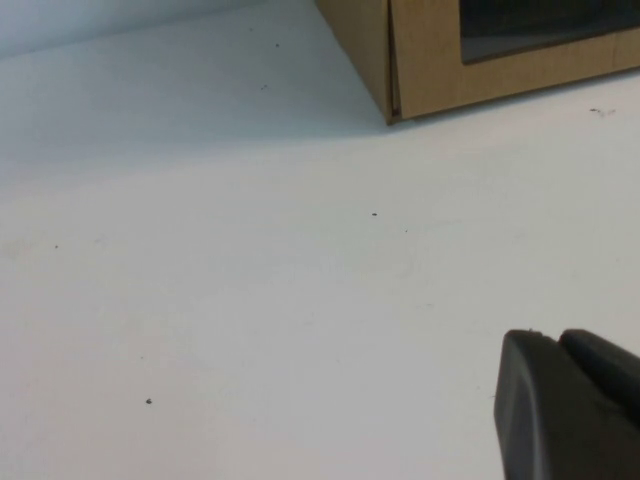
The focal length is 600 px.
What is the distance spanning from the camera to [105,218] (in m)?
0.385

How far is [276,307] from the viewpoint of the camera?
30.8 cm

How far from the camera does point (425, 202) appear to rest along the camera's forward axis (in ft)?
1.170

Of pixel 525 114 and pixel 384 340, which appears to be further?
pixel 525 114

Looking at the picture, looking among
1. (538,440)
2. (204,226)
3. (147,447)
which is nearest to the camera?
(538,440)

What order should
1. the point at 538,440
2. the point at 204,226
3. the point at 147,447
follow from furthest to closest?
the point at 204,226 > the point at 147,447 > the point at 538,440

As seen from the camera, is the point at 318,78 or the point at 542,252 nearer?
the point at 542,252

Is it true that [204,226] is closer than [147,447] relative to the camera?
No

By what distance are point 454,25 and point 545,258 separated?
0.166m

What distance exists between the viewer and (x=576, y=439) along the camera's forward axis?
7.8cm

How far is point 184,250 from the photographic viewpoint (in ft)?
1.152

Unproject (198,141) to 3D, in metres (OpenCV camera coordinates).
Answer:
(-0.084, -0.078, 0.444)

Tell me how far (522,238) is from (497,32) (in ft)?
0.504

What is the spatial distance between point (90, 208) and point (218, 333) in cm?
15.4

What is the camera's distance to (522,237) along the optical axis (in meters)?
0.324

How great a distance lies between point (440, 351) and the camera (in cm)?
27.4

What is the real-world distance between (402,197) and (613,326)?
137 millimetres

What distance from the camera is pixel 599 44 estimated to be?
41.0 cm

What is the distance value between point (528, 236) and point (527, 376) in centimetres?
24.3

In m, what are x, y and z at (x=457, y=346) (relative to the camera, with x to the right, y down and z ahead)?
(0.065, 0.045, 0.275)

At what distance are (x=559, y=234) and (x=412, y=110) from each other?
0.465 ft

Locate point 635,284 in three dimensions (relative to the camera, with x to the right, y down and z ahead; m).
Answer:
(0.152, 0.017, 0.289)

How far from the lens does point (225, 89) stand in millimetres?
503
